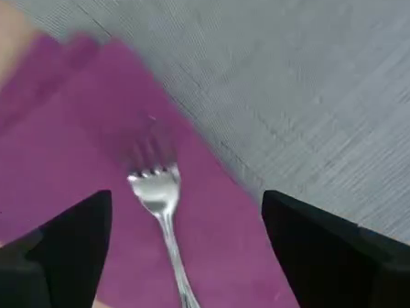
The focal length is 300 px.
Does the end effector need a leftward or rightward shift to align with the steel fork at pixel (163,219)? Left
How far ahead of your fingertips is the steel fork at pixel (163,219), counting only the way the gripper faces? Approximately 5.9 centimetres
